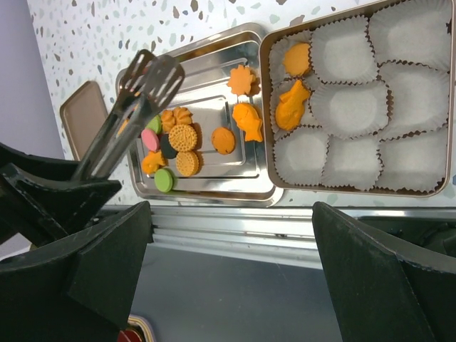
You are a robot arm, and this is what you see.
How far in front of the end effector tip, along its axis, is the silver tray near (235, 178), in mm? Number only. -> 203
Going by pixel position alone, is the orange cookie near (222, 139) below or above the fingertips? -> above
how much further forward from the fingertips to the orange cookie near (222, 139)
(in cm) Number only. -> 24.4
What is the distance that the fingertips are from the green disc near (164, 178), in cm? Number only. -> 40.7
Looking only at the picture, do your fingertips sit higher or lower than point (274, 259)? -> higher
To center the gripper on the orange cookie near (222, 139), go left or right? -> left
